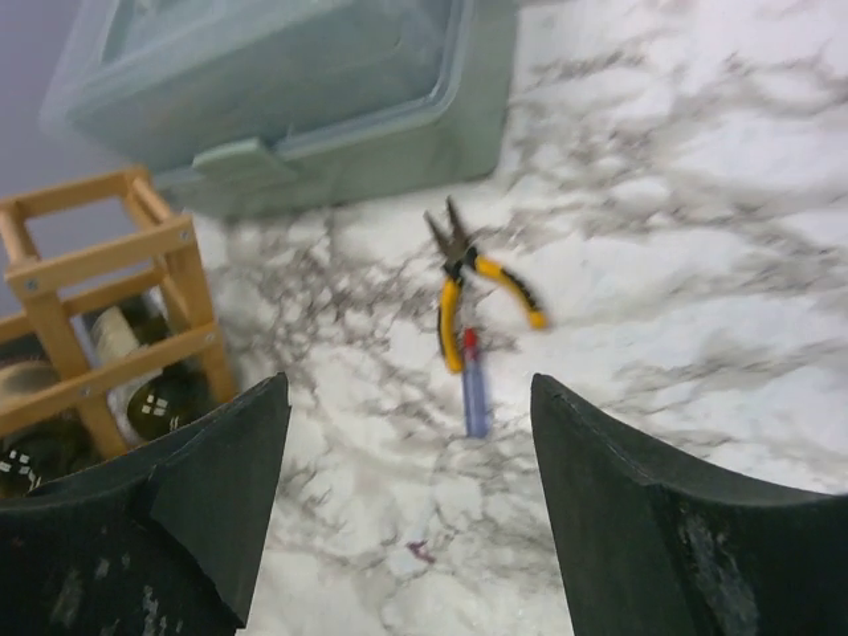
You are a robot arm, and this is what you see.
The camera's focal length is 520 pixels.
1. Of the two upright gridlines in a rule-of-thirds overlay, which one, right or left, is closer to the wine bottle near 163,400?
Left
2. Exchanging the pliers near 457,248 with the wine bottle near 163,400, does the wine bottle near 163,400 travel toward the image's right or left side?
Right
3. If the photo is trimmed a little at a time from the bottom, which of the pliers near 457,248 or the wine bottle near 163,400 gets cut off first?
The wine bottle
